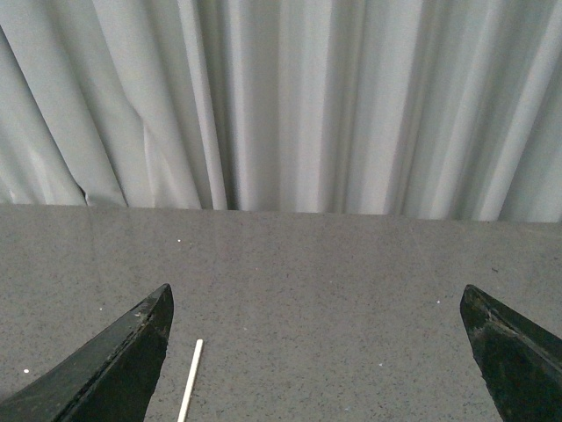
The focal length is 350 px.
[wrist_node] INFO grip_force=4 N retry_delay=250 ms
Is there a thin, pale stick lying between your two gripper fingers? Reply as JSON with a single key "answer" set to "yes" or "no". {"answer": "yes"}
Which sits further from the lens, pixel column 511, row 323 or pixel column 65, row 352? Reply in plain English. It would be pixel column 65, row 352.
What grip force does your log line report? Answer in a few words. 4 N
Is pixel column 211, row 357 further away from the camera than pixel column 279, row 150? No.
Check if the chopstick at pixel column 190, row 381 is closer to camera than pixel column 257, row 294. Yes.
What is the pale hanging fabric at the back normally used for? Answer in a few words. Blocking light or giving privacy
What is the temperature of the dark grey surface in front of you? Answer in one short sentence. I can't tell the surface's temperature from a photo.
Which is the more faraway one, pixel column 59, row 378 or pixel column 429, row 182? Reply in plain English. I'd go with pixel column 429, row 182.
